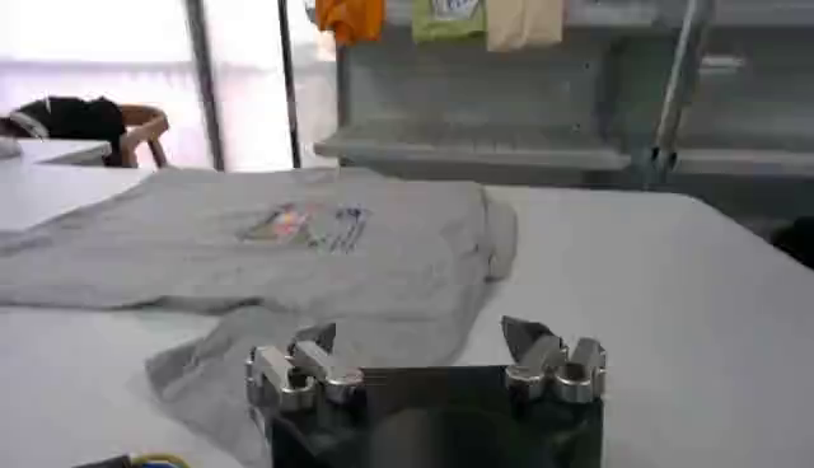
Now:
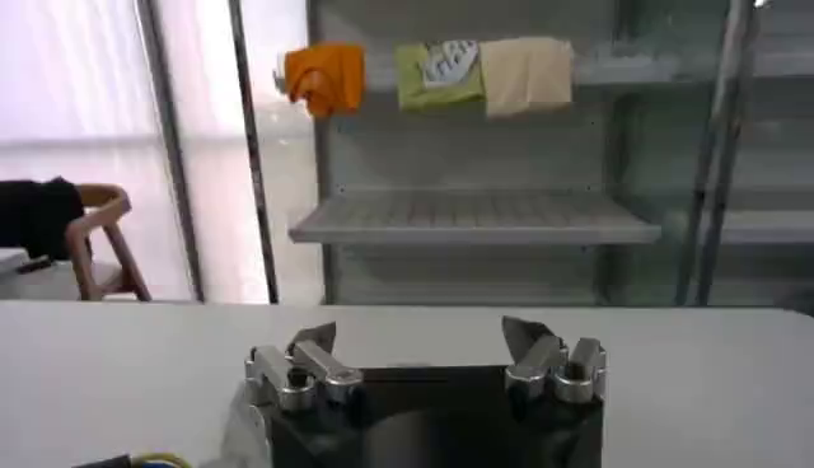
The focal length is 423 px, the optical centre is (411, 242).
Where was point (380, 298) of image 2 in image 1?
hidden
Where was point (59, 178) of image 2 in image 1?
[102, 98]
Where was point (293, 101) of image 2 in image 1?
[321, 32]
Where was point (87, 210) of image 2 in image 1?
[129, 128]
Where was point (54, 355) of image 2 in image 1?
[168, 193]
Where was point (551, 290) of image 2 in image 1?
hidden
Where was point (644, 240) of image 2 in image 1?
[615, 167]
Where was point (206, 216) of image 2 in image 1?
[234, 140]
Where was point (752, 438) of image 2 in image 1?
[614, 240]
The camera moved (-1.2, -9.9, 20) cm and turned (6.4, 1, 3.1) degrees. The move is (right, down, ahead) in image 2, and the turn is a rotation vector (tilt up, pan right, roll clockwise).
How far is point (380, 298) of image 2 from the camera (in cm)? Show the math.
In image 1: hidden, so can't triangulate
Estimated depth ≈ 148.0 cm
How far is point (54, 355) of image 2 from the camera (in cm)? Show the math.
In image 1: (168, 193)
Lens distortion: small
Corrected for the turn = (168, 193) rotated by (-6.4, -1, -3.1) degrees = (158, 254)
Disparity in x = 158 - 54 = 104 px
Pixels from centre = 158 - 411 = -253 px
Depth = (focal length · move right - pixels from centre · move ahead) / disparity = (423 · (-1.2) - (-253) · 20) / 104 = (-507.6 - (-5060)) / 104 = 4552.4 / 104 = 43.8 cm
